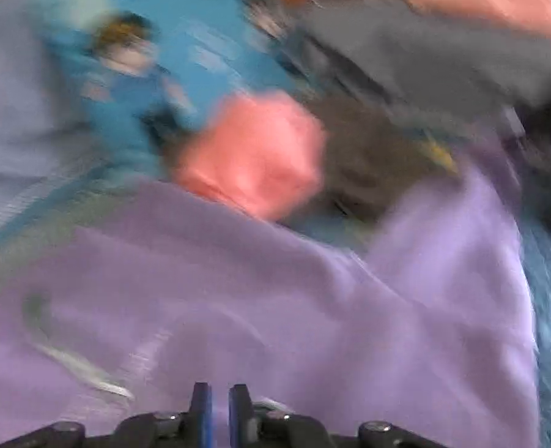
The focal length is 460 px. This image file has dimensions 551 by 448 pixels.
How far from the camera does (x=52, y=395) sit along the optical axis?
0.366 meters

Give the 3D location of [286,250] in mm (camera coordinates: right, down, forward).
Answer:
(10, 24, 412)

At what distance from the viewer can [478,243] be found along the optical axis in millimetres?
445

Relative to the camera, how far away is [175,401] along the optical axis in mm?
345

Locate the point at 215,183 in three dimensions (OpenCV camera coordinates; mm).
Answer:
(-68, -47, 519)

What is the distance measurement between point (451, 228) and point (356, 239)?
10.4cm

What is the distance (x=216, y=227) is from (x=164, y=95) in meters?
0.299

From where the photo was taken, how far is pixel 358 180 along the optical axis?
0.563 meters

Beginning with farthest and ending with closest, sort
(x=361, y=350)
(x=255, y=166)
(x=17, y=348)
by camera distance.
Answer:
(x=255, y=166), (x=17, y=348), (x=361, y=350)

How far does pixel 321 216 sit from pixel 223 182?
0.385 feet

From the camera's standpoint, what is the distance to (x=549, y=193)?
0.540 m

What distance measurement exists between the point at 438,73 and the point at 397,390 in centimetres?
50.2

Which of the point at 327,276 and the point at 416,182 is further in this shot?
the point at 416,182

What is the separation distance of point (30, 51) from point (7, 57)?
0.128ft

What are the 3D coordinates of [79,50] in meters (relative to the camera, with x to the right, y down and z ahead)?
(-0.284, -0.272, 0.613)

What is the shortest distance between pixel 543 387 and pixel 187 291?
1.130 feet

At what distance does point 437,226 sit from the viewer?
1.523ft

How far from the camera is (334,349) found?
0.357 meters

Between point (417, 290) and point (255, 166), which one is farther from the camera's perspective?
point (255, 166)

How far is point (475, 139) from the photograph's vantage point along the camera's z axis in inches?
24.57

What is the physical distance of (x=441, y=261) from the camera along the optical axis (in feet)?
1.408

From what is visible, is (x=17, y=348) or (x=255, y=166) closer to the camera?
(x=17, y=348)

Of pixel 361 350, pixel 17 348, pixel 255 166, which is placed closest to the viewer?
pixel 361 350
